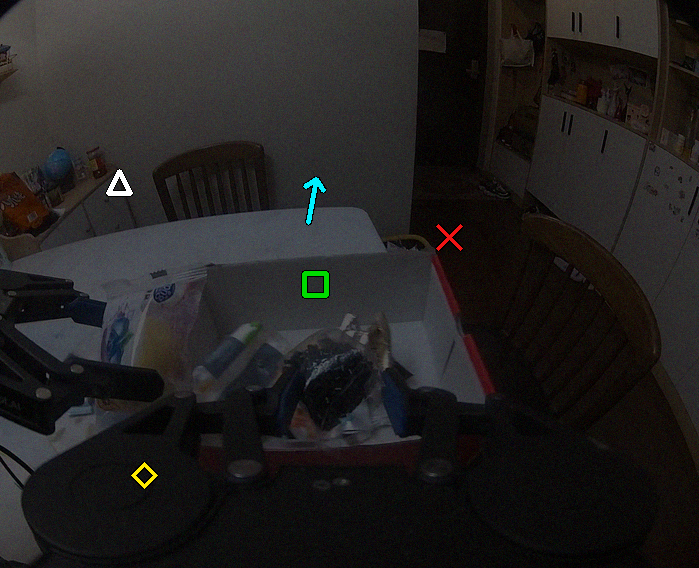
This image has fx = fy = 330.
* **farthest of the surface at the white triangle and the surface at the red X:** The surface at the red X
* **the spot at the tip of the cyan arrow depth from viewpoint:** 127.8 cm
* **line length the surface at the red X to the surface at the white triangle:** 190.7 cm
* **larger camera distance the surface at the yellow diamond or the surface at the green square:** The surface at the green square
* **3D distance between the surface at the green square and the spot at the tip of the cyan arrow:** 102.4 cm
